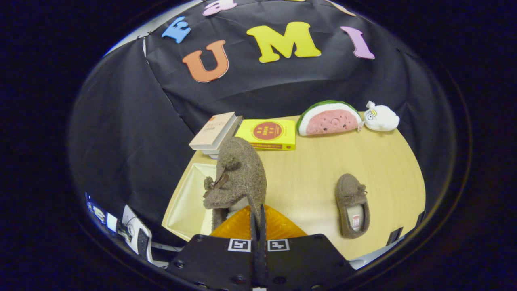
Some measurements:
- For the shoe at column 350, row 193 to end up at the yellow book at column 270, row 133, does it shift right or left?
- left
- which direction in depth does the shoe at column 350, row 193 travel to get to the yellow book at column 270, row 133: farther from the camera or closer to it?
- farther
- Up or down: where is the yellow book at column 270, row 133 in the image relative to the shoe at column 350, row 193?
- up
